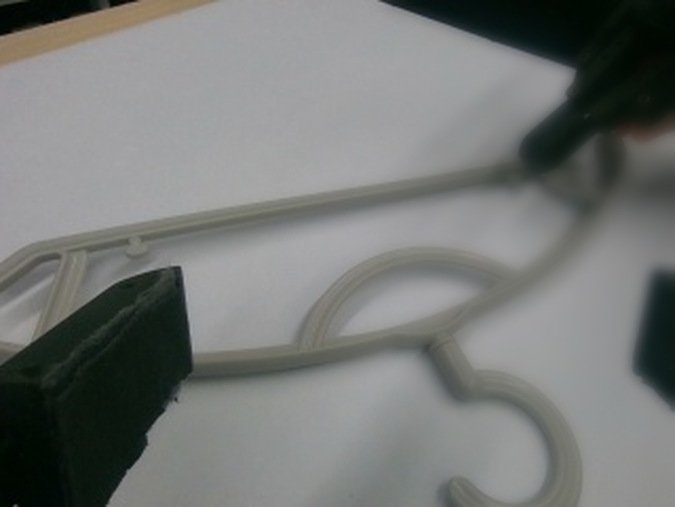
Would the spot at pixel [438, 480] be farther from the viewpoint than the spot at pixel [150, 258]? Nope.
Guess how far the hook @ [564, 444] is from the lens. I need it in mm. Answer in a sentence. Its depth is about 187 mm.
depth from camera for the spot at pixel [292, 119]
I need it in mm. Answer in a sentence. I'd estimate 344 mm.
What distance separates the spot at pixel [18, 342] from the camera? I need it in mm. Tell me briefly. 205 mm.
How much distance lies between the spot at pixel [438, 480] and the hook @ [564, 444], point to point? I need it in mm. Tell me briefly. Roughly 59 mm in a straight line.
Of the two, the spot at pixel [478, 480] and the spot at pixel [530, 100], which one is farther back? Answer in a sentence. My answer is the spot at pixel [530, 100].
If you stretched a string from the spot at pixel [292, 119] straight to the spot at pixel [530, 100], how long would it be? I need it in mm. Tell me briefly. About 217 mm apart.
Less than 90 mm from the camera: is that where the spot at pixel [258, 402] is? Nope.
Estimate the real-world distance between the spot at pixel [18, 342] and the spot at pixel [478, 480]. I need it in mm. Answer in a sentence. My estimate is 200 mm.
